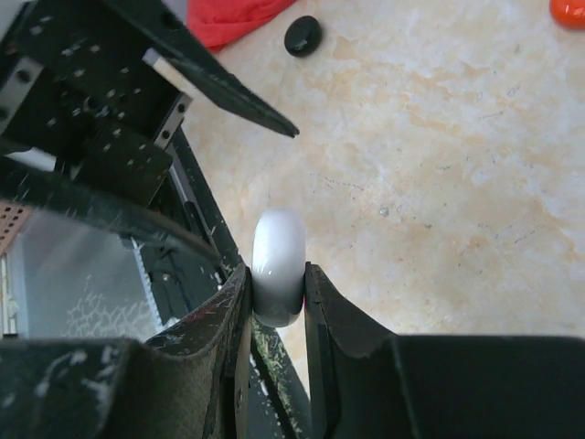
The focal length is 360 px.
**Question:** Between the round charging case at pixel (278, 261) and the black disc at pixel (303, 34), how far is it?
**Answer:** about 0.380 m

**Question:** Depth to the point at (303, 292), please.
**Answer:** about 0.134 m

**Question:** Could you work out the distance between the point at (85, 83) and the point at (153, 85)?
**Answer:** about 0.041 m

